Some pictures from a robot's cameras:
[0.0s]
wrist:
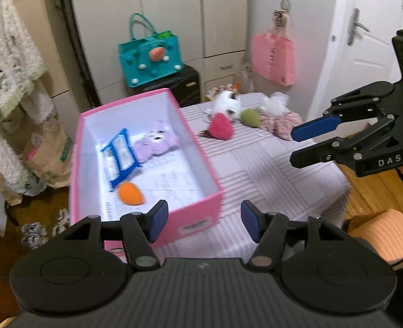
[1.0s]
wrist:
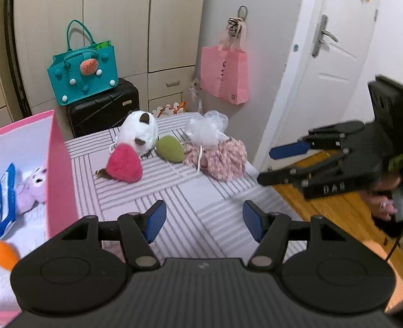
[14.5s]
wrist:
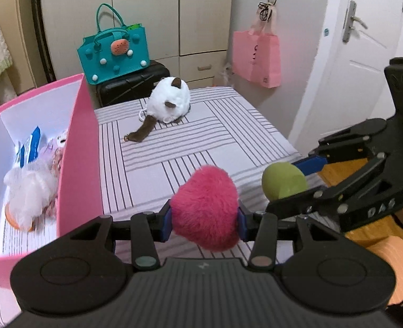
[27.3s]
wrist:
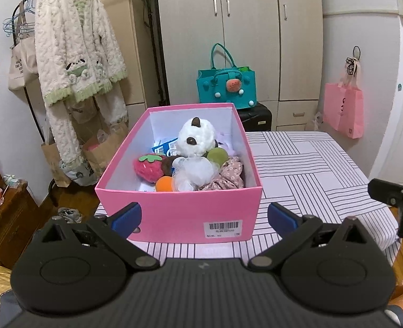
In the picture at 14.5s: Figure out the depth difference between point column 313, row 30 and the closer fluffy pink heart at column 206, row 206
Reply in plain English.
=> By about 43.7 cm.
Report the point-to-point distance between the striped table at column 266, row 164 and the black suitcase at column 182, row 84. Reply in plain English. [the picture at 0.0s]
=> They're about 73.8 cm apart.
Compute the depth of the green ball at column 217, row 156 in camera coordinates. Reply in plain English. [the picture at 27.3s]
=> Somewhere near 36.4 cm.
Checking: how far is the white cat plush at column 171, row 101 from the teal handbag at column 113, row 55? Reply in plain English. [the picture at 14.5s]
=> Approximately 60.5 cm.
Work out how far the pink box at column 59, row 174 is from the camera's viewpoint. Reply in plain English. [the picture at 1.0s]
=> I'd say 21.2 cm.
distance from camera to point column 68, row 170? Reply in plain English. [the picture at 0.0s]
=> About 96.0 cm from the camera.
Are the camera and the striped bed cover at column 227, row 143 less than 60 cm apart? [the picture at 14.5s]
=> yes
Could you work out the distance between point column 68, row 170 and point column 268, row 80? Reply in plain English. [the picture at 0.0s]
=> Around 137.0 cm.
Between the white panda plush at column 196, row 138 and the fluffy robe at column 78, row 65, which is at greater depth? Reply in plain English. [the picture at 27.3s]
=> The fluffy robe is farther.
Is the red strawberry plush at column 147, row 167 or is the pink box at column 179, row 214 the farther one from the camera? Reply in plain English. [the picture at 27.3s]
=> That would be the red strawberry plush.
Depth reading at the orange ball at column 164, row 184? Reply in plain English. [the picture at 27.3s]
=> Roughly 33.3 cm.
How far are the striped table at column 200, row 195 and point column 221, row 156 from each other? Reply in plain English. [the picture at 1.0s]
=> About 7.4 cm.
